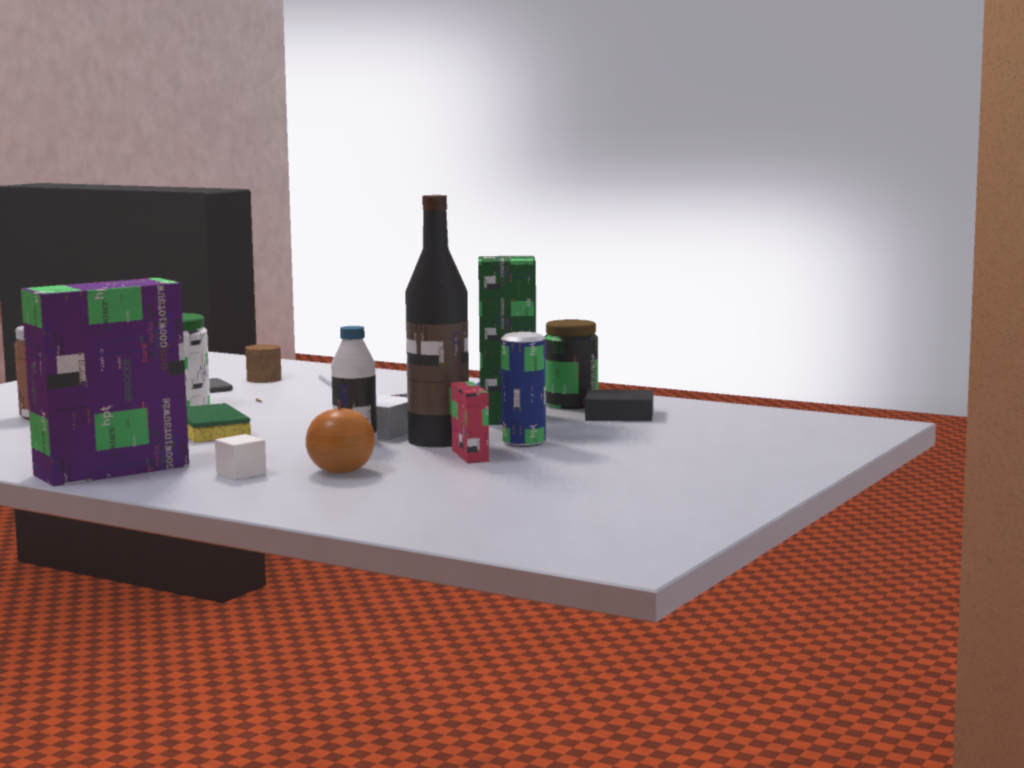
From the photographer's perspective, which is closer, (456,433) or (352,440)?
(352,440)

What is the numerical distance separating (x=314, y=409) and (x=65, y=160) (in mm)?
3895

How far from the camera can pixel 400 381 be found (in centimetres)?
239.3

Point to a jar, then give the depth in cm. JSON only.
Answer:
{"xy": [570, 362], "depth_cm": 215.3}

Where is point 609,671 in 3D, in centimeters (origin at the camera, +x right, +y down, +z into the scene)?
(21.6, 63.8, 357.4)

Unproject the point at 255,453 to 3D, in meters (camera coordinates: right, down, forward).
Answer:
(-0.287, 0.078, 1.804)

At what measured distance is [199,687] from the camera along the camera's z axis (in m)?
3.503

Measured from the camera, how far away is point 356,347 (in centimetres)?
193.9

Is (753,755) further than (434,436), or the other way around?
(753,755)

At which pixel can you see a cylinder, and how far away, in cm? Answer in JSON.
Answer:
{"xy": [263, 363], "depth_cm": 238.6}

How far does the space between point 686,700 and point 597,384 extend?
4.627ft

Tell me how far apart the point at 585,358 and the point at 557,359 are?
0.123 ft

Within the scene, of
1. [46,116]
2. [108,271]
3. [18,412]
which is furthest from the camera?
[46,116]

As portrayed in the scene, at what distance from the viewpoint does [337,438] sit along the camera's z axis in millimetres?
1783

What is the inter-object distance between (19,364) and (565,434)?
2.390ft

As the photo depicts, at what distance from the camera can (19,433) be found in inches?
80.81

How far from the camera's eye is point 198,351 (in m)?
2.153

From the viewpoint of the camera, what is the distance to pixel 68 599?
162.31 inches

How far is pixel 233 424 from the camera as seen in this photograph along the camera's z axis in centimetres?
200.3
